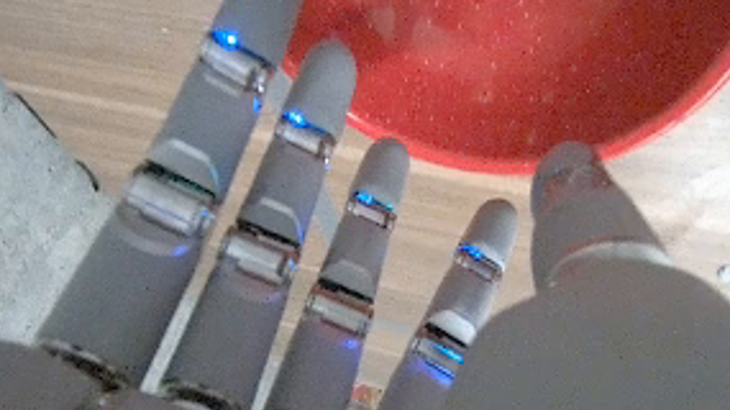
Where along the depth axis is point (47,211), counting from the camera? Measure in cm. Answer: about 47.7 cm
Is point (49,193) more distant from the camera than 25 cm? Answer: yes
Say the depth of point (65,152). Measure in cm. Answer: about 48.8 cm
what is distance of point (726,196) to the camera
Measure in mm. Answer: about 275 mm
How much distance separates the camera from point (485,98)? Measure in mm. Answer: about 233 mm
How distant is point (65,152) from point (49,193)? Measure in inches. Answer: about 1.3 in
